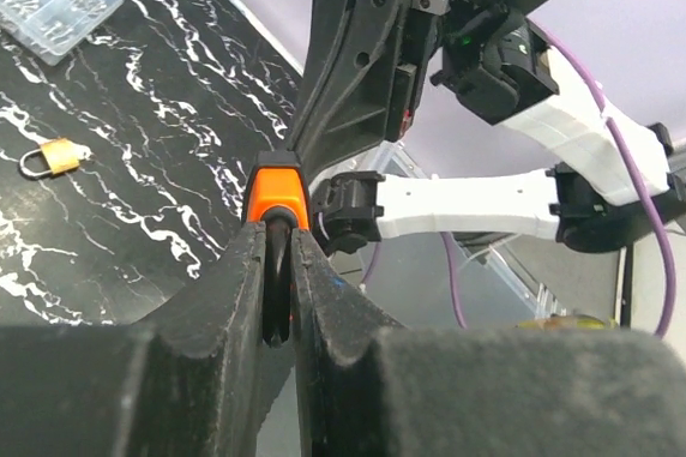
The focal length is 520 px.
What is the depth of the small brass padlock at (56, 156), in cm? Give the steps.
Actual size ≈ 7.2 cm
Edges: (19, 169), (85, 147)
Size in the image = sqrt((85 - 19)^2 + (169 - 147)^2) = 70 px
Distance = focal length * actual size / size in the image = 520 * 7.2 / 70 = 53.5 cm
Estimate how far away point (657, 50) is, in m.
0.639
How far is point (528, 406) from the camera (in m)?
0.030
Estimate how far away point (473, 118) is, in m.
0.822
